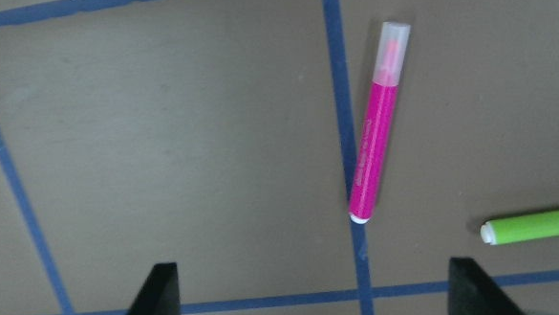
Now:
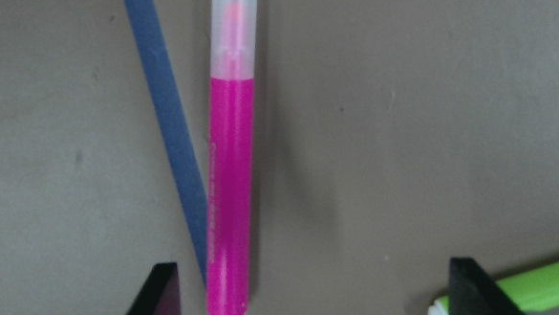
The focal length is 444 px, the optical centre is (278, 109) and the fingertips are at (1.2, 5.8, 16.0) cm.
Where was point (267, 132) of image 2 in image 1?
[399, 114]
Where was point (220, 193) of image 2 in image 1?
[368, 147]
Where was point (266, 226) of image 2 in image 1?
[390, 169]
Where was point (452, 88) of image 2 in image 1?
[519, 97]
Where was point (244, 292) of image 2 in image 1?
[372, 204]
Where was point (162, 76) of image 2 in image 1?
[341, 77]
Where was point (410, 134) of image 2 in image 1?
[487, 122]
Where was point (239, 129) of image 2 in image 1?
[384, 113]
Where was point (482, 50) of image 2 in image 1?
[543, 75]
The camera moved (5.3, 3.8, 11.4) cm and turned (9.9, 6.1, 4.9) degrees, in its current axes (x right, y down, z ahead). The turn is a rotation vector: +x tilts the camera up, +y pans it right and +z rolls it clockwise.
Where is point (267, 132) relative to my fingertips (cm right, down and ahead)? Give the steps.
Match in image 1: (399, 114)
Lens distortion: small
Without the rotation = (399, 114) rotated by (-9.9, -6.1, -4.9) degrees = (354, 182)
Shift in x = 354 - 267 = 87 px
Pixels from centre = 354 - 278 = 76 px
Depth = (focal length * move right - pixels from centre * move ahead) / shift = (444 * 5.3 - 76 * 11.4) / 87 = (2353.2 - 866.4) / 87 = 1486.8 / 87 = 17.1 cm
Right of the camera = (x - centre x) * depth / focal length = (267 - 278) * 17.1 / 444 = -0.4 cm
Down from the camera = (y - centre y) * depth / focal length = (132 - 109) * 17.1 / 444 = 0.9 cm
From the fingertips = (right, down, depth) - fingertips = (-0.4, 0.9, 17.1) - (1.2, 5.8, 16.0) = (-1.6, -4.9, 1.1) cm
If I closed now, would that point be between the fingertips? no
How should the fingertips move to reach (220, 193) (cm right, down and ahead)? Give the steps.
Match in image 1: (368, 147)
Lens distortion: small
Without the rotation = (368, 147) rotated by (-9.9, -6.1, -4.9) degrees = (328, 219)
Shift in x = 328 - 220 = 108 px
Pixels from centre = 328 - 278 = 50 px
Depth = (focal length * move right - pixels from centre * move ahead) / shift = (444 * 5.3 - 50 * 11.4) / 108 = (2353.2 - 570) / 108 = 1783.2 / 108 = 16.5 cm
Right of the camera = (x - centre x) * depth / focal length = (220 - 278) * 16.5 / 444 = -2.2 cm
Down from the camera = (y - centre y) * depth / focal length = (193 - 109) * 16.5 / 444 = 3.1 cm
From the fingertips = (right, down, depth) - fingertips = (-2.2, 3.1, 16.5) - (1.2, 5.8, 16.0) = (-3.4, -2.7, 0.5) cm
If I closed now, would that point be between the fingertips? no
